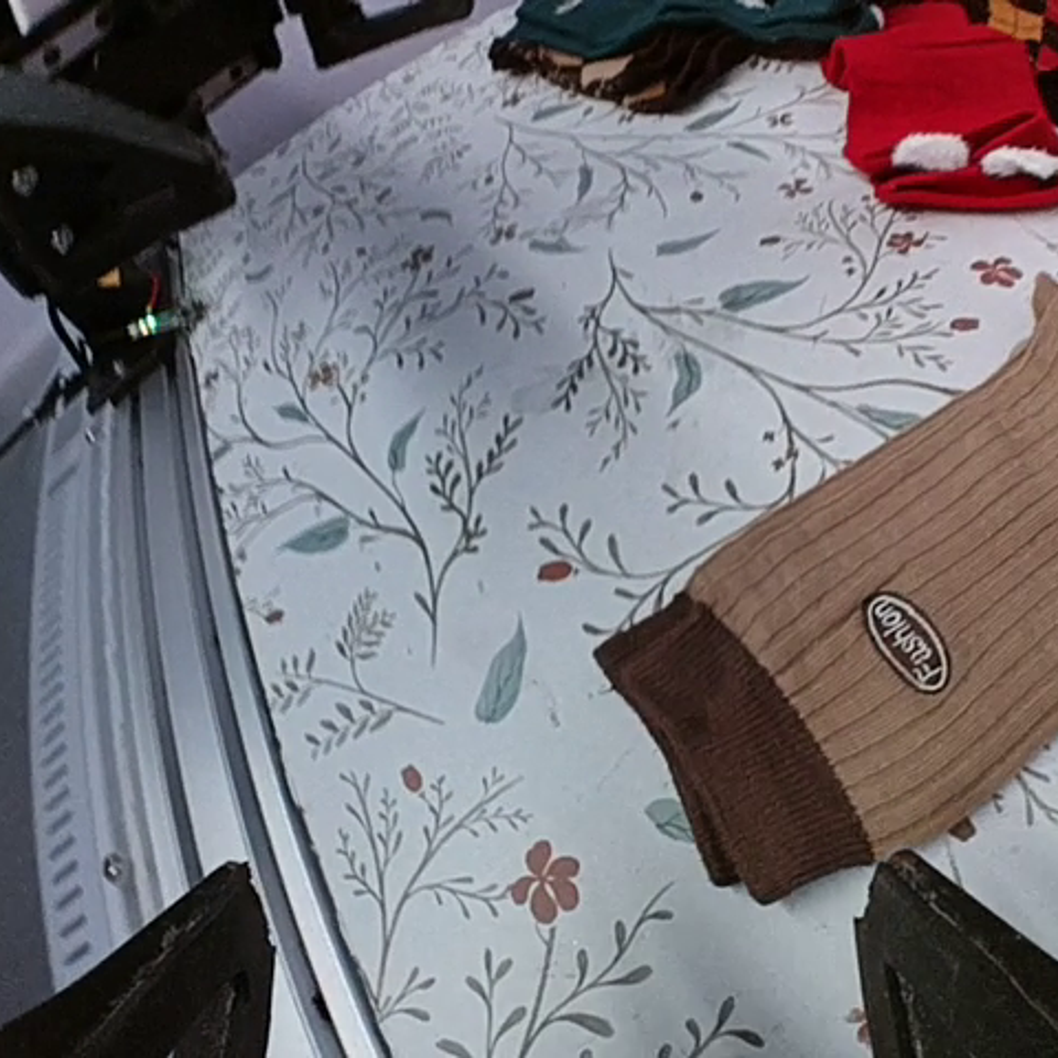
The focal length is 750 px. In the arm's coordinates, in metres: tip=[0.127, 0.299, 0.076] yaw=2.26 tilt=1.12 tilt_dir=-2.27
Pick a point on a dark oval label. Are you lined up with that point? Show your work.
Dark oval label: pixel (902, 633)
Going straight down, the gripper lands at: (680, 942)
Gap right in the picture ≈ 0.060 m
Gap up in the picture ≈ 0.060 m
Picture right, in the arm's axes = (cos(yaw), sin(yaw)) = (cos(2.26), sin(2.26)) = (-0.636, 0.772)
Picture up, in the arm's axes = (-sin(yaw), cos(yaw)) = (-0.772, -0.636)
Move = gap right × picture right + gap up × picture up = 0.060 × (-0.636, 0.772) + 0.060 × (-0.772, -0.636) = (-0.084, 0.008) m
New position = tip + move = (0.127, 0.299) + (-0.084, 0.008) = (0.043, 0.307) m
Length of the move = √((-0.084)² + 0.008²) = 0.084 m
Lined up (within 0.02 m)? 0.084 ≥ 0.02, so no
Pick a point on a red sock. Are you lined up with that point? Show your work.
Red sock: pixel (929, 109)
Going straight down, the gripper lands at: (680, 942)
Gap right in the picture ≈ 0.148 m
Gap up in the picture ≈ 0.269 m
Picture right, in the arm's axes = (cos(yaw), sin(yaw)) = (cos(2.26), sin(2.26)) = (-0.636, 0.772)
Picture up, in the arm's axes = (-sin(yaw), cos(yaw)) = (-0.772, -0.636)
Move = gap right × picture right + gap up × picture up = 0.148 × (-0.636, 0.772) + 0.269 × (-0.772, -0.636) = (-0.302, -0.057) m
New position = tip + move = (0.127, 0.299) + (-0.302, -0.057) = (-0.175, 0.242) m
Length of the move = √((-0.302)² + (-0.057)²) = 0.307 m
Lined up (within 0.02 m)? 0.307 ≥ 0.02, so no
